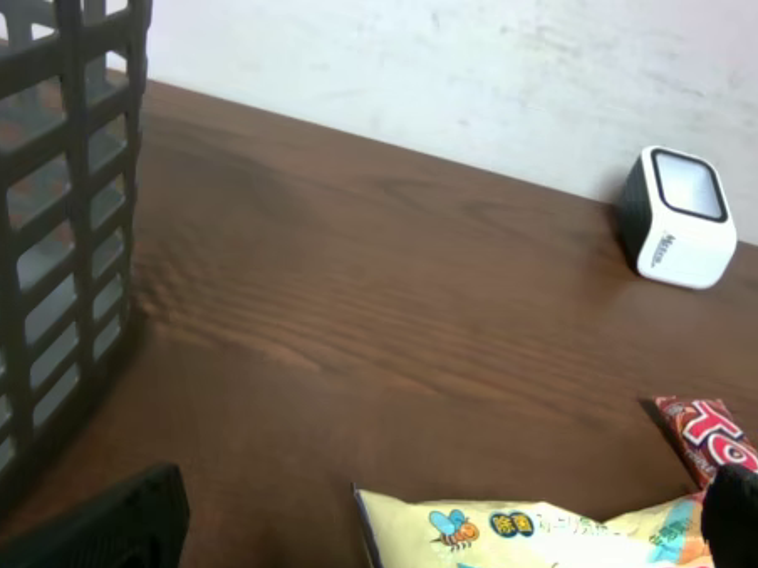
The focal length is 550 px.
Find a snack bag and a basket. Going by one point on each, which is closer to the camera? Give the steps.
Snack bag: at (711, 443), depth ≈ 32.3 cm
Basket: at (22, 67), depth ≈ 12.6 cm
Compare the depths: 12.6 < 32.3
Closer to the camera: basket
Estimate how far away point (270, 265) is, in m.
0.368
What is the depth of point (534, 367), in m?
0.363
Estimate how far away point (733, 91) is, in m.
0.533
